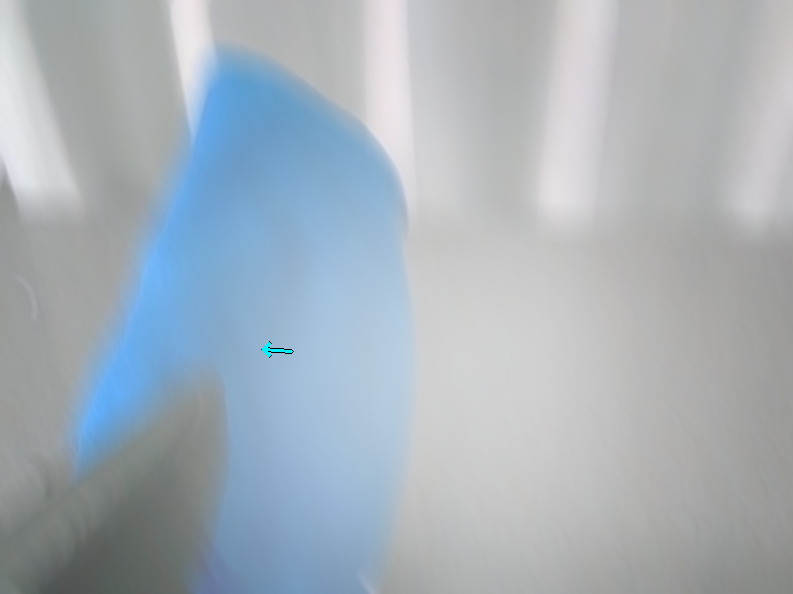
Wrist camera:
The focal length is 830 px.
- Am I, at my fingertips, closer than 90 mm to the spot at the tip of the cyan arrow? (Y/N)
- N
